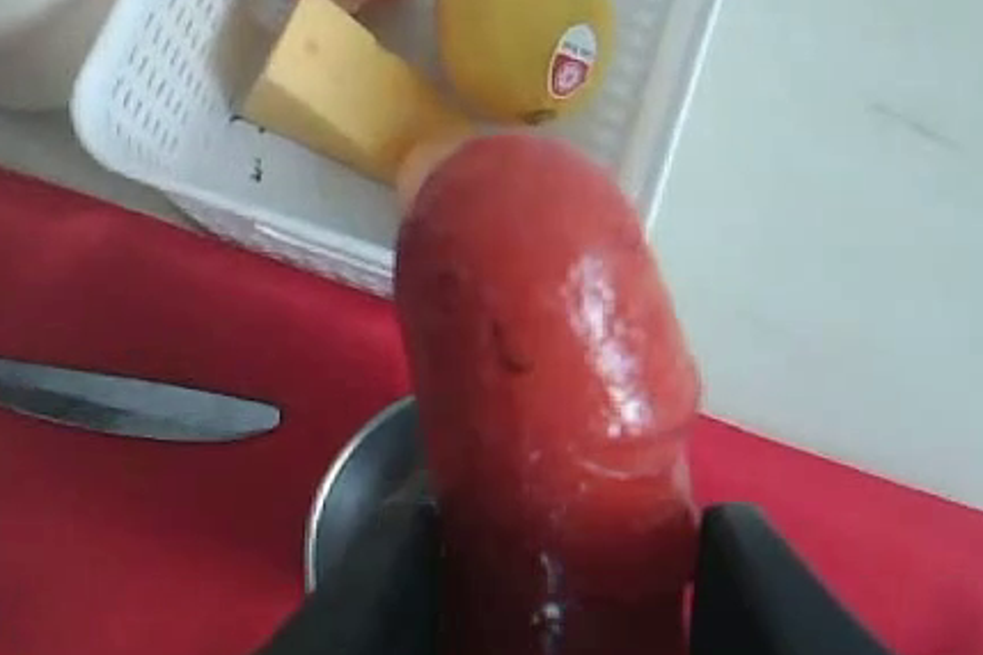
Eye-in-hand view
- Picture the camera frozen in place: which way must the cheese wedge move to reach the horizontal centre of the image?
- right
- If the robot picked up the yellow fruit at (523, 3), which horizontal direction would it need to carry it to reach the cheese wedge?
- left
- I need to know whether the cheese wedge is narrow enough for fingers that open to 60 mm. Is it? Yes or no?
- yes
